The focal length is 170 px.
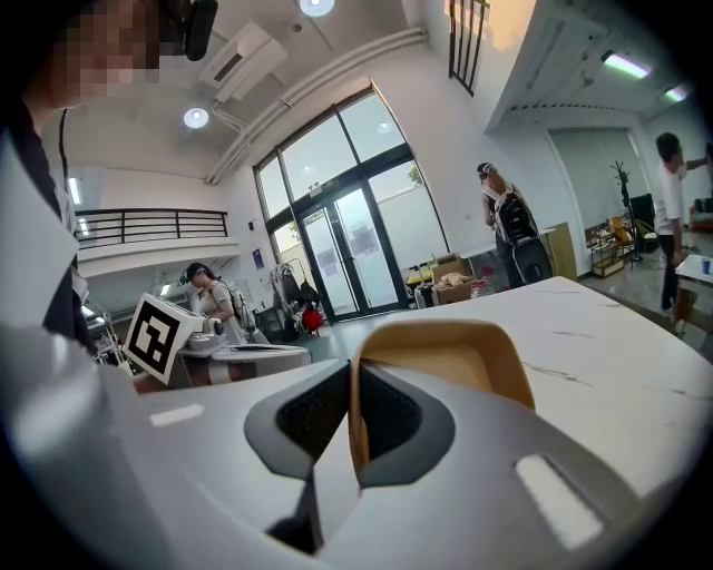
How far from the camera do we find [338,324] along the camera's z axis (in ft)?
11.605

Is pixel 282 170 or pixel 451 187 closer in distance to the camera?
pixel 451 187

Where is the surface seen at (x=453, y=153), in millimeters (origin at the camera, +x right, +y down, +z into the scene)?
(1507, -1945, 2034)

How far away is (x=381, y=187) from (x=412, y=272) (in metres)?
1.632

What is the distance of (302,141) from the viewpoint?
316.0 centimetres

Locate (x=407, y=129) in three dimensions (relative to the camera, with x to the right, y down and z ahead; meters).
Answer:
(0.859, -2.524, 2.238)

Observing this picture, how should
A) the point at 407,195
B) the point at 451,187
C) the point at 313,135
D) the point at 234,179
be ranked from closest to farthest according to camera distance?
1. the point at 451,187
2. the point at 407,195
3. the point at 313,135
4. the point at 234,179

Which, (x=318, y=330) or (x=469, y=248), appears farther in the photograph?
(x=318, y=330)

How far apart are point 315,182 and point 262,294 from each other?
9.561 feet

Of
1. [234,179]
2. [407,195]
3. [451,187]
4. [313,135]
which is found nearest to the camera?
[451,187]

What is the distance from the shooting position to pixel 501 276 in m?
1.727

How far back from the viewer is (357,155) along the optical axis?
2827 millimetres

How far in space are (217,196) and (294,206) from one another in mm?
2488

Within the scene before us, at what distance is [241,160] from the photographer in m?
3.207

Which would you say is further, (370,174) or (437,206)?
(370,174)

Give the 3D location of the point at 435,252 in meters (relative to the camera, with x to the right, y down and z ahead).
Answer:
(1.319, -0.448, 2.663)

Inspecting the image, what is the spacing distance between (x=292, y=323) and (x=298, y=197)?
9.123ft

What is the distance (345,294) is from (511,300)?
10.457 ft

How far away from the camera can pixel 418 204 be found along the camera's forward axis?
263.8 centimetres

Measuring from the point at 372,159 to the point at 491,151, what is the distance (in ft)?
6.622

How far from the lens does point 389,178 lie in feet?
9.002

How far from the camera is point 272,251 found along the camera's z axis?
12.693 feet

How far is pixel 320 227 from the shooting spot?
11.244ft
